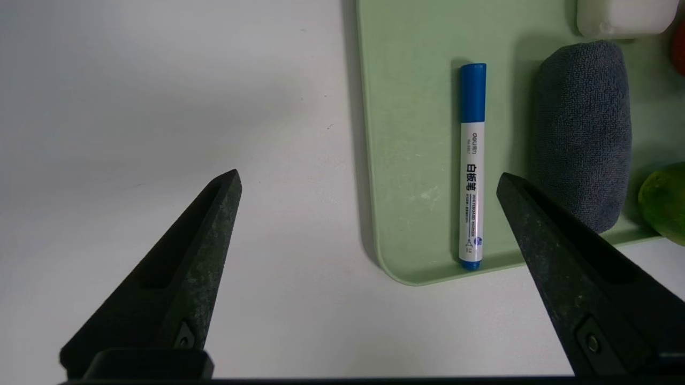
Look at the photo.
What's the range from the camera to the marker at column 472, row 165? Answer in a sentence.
The range from the camera to the marker at column 472, row 165 is 23.5 centimeters.
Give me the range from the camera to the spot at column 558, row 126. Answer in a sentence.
Measured from the camera, the spot at column 558, row 126 is 22.6 centimeters away.
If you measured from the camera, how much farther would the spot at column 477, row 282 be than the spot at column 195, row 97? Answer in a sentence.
With the spot at column 195, row 97 set to zero depth, the spot at column 477, row 282 sits at 6.6 centimeters.
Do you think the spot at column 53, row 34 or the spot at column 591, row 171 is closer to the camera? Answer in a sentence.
Out of the spot at column 53, row 34 and the spot at column 591, row 171, closest to the camera is the spot at column 53, row 34.
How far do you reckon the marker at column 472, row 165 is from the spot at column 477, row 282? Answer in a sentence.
The estimated distance from the spot at column 477, row 282 to the marker at column 472, row 165 is 9.9 centimeters.
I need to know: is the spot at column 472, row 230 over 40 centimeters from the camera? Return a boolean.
False
